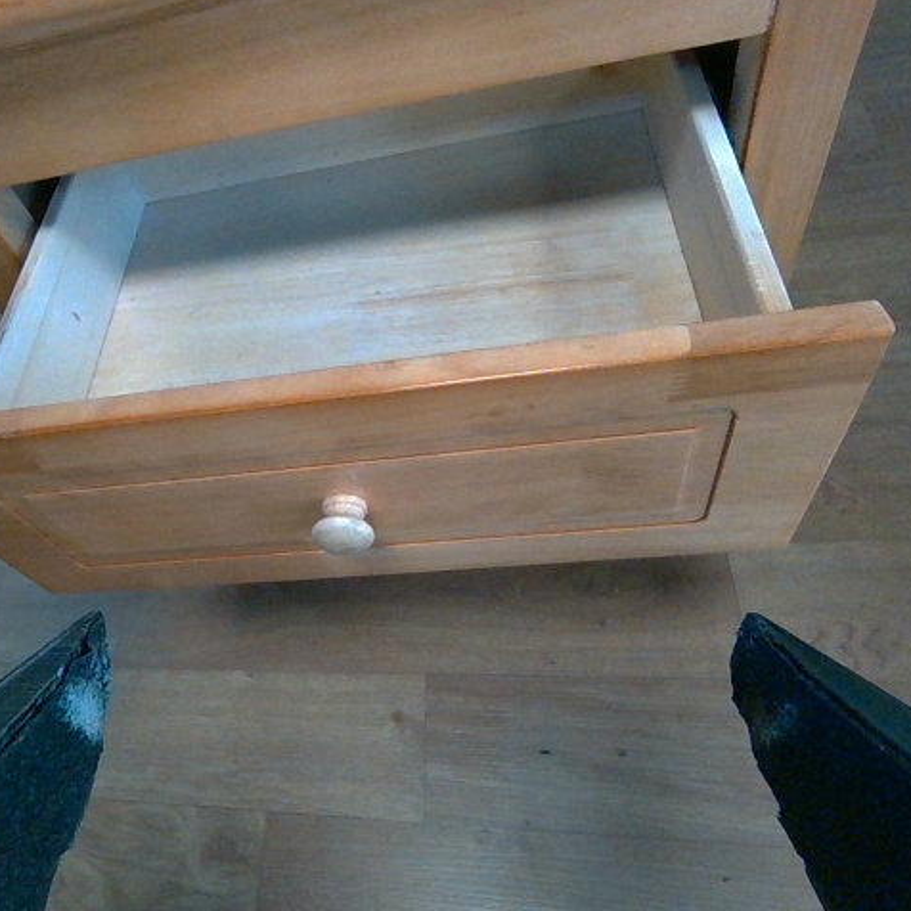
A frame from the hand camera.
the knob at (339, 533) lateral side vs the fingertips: left
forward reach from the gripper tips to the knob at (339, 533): 170 millimetres
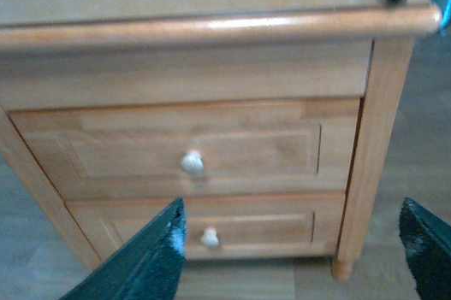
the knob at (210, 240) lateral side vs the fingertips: left
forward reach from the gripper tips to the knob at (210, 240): 260 millimetres
